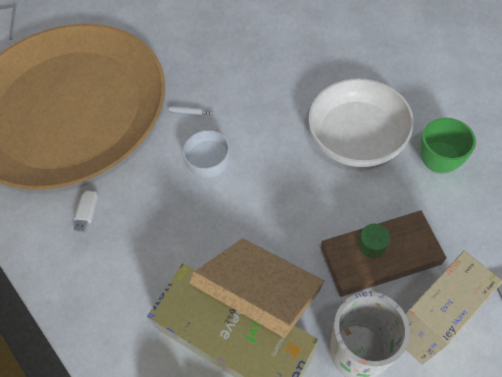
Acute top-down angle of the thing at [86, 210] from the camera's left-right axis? 83 degrees
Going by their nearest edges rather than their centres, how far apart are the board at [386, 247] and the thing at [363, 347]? 3 cm
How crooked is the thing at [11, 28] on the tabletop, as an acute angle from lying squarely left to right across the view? 82 degrees
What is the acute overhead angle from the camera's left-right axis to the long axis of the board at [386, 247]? 17 degrees
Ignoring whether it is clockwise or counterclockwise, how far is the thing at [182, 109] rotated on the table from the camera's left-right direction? 10 degrees
